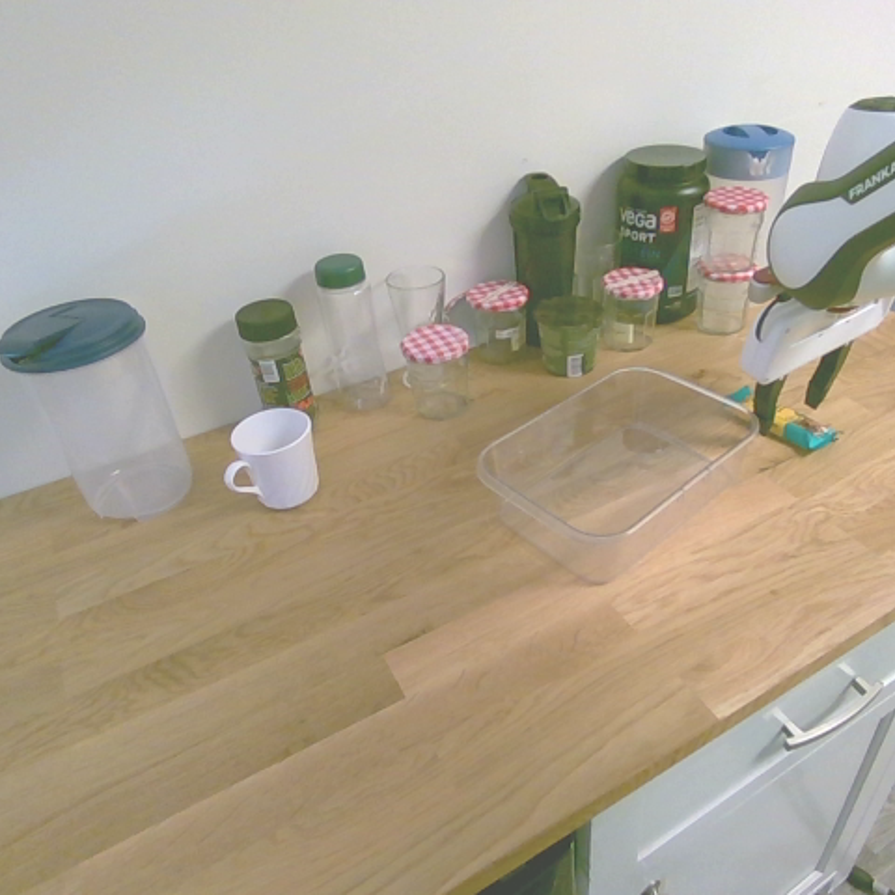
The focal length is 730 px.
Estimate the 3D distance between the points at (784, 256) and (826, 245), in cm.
4.0
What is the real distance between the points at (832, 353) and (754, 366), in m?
0.146
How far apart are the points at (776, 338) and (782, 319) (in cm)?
1.8
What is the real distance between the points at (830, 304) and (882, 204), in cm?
9.6
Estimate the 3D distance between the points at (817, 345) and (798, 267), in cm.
20.6
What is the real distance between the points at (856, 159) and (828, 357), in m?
0.254
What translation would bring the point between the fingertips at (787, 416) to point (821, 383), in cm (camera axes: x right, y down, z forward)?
3.5, -3.8, -0.8
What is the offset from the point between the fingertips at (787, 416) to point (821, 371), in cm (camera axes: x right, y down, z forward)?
3.3, -5.0, -1.4
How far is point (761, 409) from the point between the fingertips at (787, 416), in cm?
6.2
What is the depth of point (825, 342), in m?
0.756
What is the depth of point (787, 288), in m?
0.594
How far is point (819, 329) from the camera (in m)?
0.739
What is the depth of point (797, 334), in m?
0.721
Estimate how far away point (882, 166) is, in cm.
49.4
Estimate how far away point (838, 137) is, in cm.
63.1
